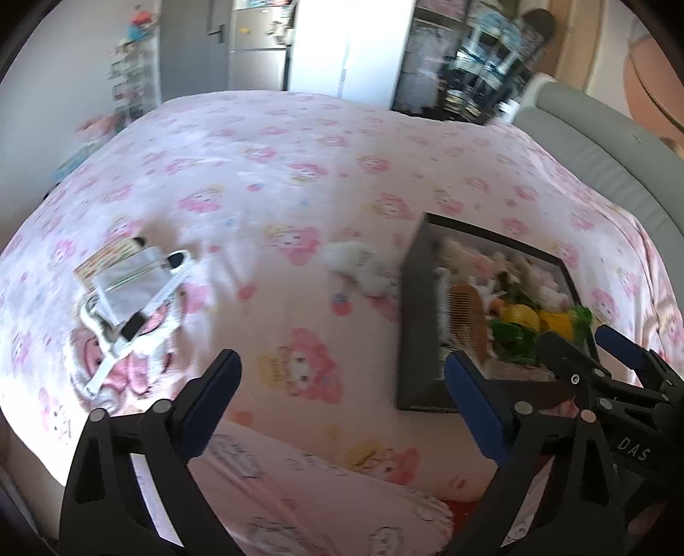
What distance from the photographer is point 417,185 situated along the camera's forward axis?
0.559 meters

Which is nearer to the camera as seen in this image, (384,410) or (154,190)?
(384,410)

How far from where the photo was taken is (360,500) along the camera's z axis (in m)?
0.160

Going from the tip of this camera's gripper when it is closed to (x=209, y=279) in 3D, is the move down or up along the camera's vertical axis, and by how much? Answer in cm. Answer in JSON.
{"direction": "up", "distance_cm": 3.4}

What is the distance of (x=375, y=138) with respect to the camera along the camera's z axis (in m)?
0.715

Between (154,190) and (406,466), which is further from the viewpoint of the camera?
(154,190)

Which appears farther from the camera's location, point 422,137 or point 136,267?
point 422,137

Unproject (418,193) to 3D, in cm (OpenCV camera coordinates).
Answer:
(17.1, -18.8, 54.0)

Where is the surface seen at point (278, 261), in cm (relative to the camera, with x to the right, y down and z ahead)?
(-9.0, -2.6, 37.4)

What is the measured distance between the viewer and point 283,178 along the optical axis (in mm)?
513

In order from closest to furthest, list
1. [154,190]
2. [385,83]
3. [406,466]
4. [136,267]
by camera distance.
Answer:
[406,466]
[136,267]
[154,190]
[385,83]

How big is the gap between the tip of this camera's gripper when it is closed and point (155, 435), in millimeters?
96

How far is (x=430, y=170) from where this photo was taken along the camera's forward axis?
63.5cm

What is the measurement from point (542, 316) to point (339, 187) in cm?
43.5

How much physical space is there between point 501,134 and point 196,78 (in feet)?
8.443

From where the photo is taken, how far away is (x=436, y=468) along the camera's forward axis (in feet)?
0.799

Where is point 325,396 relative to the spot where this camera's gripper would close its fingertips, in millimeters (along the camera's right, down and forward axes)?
(-17, 95, 141)

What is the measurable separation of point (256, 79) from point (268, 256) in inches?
77.89

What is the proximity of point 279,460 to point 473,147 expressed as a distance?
40.19 inches

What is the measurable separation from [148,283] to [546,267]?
2.062ft

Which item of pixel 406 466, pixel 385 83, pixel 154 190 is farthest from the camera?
pixel 385 83

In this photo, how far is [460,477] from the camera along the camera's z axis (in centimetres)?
23.8

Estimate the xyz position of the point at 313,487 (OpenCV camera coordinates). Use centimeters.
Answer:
(-2.1, 16.0, 15.5)

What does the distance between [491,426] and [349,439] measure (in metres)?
0.231

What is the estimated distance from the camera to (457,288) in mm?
280

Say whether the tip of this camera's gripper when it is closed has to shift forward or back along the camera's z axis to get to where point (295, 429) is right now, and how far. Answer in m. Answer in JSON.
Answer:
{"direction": "forward", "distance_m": 0.114}

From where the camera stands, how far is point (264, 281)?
34.7 centimetres
